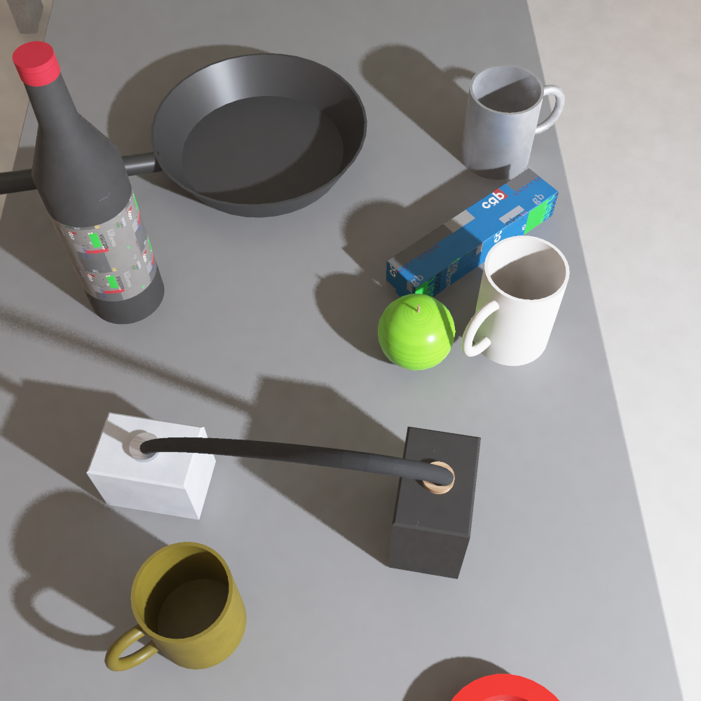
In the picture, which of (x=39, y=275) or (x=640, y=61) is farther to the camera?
(x=640, y=61)

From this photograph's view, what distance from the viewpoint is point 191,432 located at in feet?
2.371

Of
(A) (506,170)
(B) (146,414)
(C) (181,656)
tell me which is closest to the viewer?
(C) (181,656)

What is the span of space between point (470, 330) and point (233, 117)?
1.436 feet

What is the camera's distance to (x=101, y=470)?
70.6cm

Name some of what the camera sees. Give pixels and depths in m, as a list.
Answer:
- mug (503, 133): 0.909 m
- pan (250, 135): 1.004 m

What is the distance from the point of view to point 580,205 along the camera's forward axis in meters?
1.851

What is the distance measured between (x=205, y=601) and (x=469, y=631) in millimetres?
220

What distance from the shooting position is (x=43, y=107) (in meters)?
0.659

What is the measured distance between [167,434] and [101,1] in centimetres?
70.6

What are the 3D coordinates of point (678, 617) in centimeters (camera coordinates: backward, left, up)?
(-138.5, -52.7, -43.0)

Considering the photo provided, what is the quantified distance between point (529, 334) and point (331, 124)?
38.3cm

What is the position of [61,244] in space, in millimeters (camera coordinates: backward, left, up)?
(-926, 311, 114)

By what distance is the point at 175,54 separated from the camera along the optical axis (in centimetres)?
108.8

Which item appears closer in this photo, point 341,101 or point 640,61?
point 341,101

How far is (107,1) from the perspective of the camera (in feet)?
3.762

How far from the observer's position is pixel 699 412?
158.2cm

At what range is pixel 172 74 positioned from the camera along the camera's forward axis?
106.8cm
